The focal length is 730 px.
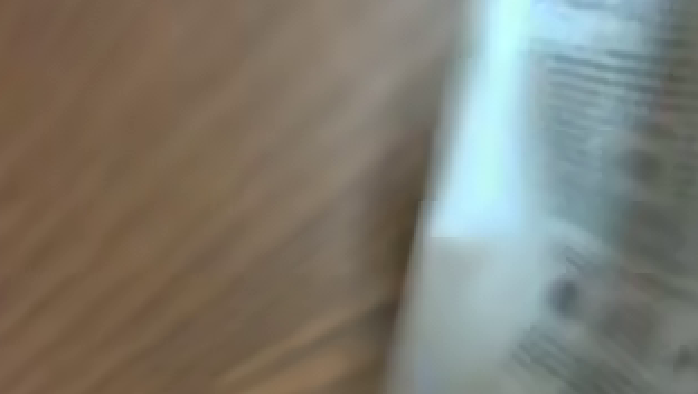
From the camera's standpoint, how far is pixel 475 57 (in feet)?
0.49

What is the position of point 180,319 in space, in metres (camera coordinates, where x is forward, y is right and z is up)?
(0.189, -0.044, -0.032)

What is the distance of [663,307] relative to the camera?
0.15 metres

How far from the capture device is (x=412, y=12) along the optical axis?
0.15m

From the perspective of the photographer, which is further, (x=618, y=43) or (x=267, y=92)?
(x=267, y=92)

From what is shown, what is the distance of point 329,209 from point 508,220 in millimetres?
41

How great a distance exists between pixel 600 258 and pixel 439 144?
0.04 metres

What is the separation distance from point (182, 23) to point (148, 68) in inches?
0.55

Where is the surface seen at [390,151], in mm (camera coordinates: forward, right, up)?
(160, 9, 10)

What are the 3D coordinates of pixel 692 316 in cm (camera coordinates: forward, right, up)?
(14.6, 7.1, -2.5)

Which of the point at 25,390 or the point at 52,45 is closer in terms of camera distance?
the point at 52,45

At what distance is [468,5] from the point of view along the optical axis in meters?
0.15

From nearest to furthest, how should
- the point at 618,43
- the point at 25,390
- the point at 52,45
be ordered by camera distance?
1. the point at 618,43
2. the point at 52,45
3. the point at 25,390

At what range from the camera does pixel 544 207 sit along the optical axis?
0.15m

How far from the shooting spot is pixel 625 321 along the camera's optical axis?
0.491 ft

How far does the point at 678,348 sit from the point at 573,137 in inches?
1.97

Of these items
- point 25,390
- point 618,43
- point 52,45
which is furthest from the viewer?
point 25,390

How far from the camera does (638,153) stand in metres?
0.14

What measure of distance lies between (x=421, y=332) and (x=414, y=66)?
6.1 cm

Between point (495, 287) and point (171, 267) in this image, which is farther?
point (171, 267)

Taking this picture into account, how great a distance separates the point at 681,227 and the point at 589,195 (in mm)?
19

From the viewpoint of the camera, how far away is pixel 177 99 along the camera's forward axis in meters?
0.17

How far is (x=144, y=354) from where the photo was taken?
0.642 ft
